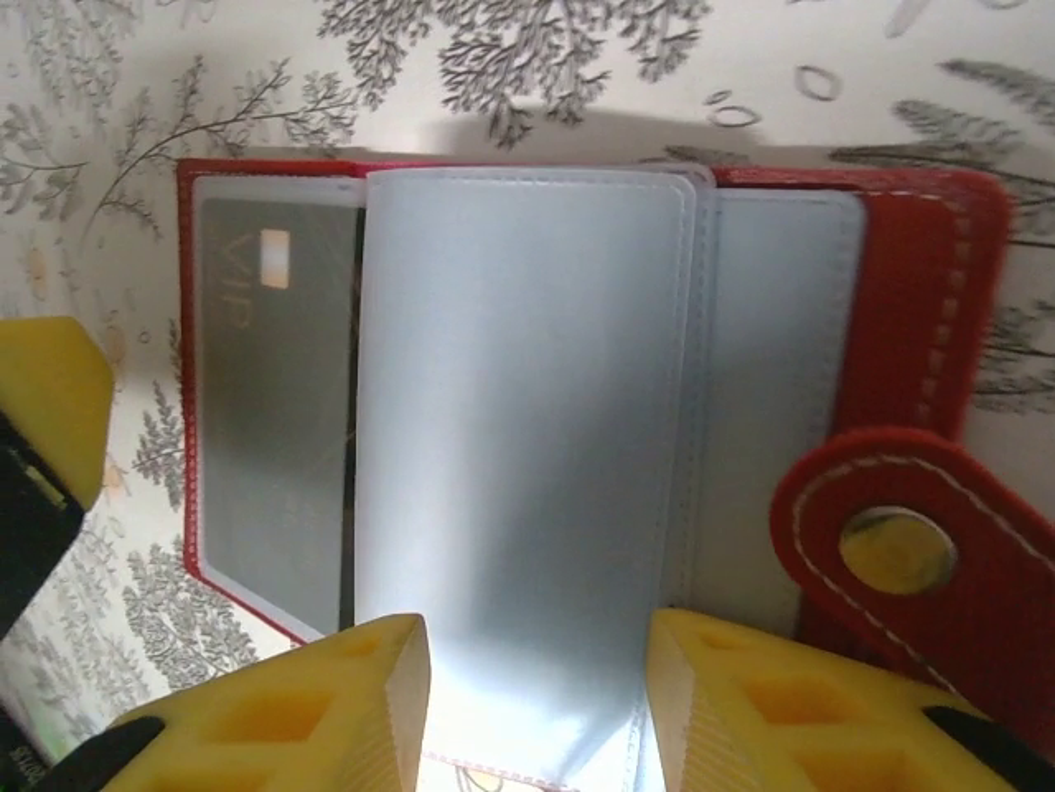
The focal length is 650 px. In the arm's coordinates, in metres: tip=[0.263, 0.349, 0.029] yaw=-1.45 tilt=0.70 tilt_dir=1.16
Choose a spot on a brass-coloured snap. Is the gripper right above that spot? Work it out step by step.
Brass-coloured snap: at (895, 551)
Spot straight below the gripper: (564, 624)
Gap right in the image ≈ 0.045 m
Gap up in the image ≈ 0.019 m
Image right, in the arm's axes = (cos(yaw), sin(yaw)) = (cos(-1.45), sin(-1.45)) = (0.121, -0.993)
Image up, in the arm's axes = (-sin(yaw), cos(yaw)) = (0.993, 0.121)
Move = gap right × image right + gap up × image up = 0.045 × (0.121, -0.993) + 0.019 × (0.993, 0.121) = (0.024, -0.042) m
Goal = tip + move = (0.263, 0.349) + (0.024, -0.042) = (0.287, 0.307) m
Distance to move = √(0.024² + (-0.042)²) = 0.048 m
Lined up (within 0.02 m)? 0.048 ≥ 0.02, so no
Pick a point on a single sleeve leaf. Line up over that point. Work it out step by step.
Single sleeve leaf: at (528, 444)
Spot straight below the gripper: (564, 624)
Gap right in the image ≈ -0.004 m
Gap up in the image ≈ 0.028 m
Image right, in the arm's axes = (cos(yaw), sin(yaw)) = (cos(-1.45), sin(-1.45)) = (0.121, -0.993)
Image up, in the arm's axes = (-sin(yaw), cos(yaw)) = (0.993, 0.121)
Move = gap right × image right + gap up × image up = -0.004 × (0.121, -0.993) + 0.028 × (0.993, 0.121) = (0.027, 0.007) m
Goal = tip + move = (0.263, 0.349) + (0.027, 0.007) = (0.290, 0.356) m
Distance to move = √(0.027² + 0.007²) = 0.028 m
Lined up before moving (within 0.02 m)? 0.028 ≥ 0.02, so no
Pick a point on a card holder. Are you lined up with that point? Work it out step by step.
Card holder: at (923, 281)
Spot straight below the gripper: (564, 624)
Gap right in the image ≈ 0.045 m
Gap up in the image ≈ 0.050 m
Image right, in the arm's axes = (cos(yaw), sin(yaw)) = (cos(-1.45), sin(-1.45)) = (0.121, -0.993)
Image up, in the arm's axes = (-sin(yaw), cos(yaw)) = (0.993, 0.121)
Move = gap right × image right + gap up × image up = 0.045 × (0.121, -0.993) + 0.050 × (0.993, 0.121) = (0.055, -0.039) m
Goal = tip + move = (0.263, 0.349) + (0.055, -0.039) = (0.318, 0.310) m
Distance to move = √(0.055² + (-0.039)²) = 0.067 m
Lined up (within 0.02 m)? 0.067 ≥ 0.02, so no
